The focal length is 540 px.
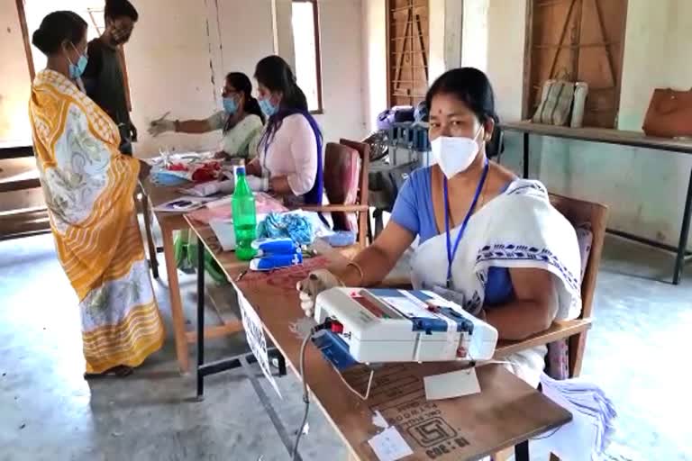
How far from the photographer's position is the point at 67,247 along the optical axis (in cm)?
211

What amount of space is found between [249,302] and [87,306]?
130 centimetres

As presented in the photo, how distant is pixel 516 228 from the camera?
1141 mm

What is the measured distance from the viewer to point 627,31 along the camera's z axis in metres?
3.87

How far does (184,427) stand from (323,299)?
1.38 meters

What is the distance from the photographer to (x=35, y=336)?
282cm

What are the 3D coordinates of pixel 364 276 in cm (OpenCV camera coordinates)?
(5, 12, 138)

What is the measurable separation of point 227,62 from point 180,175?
405cm

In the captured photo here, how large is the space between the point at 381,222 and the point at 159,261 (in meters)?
1.62

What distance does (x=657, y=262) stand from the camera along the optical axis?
353 cm

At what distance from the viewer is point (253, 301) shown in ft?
4.01

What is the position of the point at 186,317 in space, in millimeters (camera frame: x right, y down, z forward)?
(-866, 473, 2947)

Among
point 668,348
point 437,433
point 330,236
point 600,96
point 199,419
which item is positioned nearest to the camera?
point 437,433

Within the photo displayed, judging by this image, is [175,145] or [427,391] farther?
[175,145]

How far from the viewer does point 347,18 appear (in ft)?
24.2

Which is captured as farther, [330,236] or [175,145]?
[175,145]

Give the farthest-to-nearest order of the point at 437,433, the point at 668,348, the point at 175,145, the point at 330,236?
the point at 175,145, the point at 668,348, the point at 330,236, the point at 437,433

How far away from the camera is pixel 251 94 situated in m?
3.18

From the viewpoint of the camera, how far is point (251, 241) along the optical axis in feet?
5.01

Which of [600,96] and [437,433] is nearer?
[437,433]

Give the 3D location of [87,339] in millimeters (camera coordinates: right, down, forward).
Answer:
(-1084, 460, 2273)

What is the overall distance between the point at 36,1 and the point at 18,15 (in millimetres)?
244

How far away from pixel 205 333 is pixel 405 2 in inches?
223
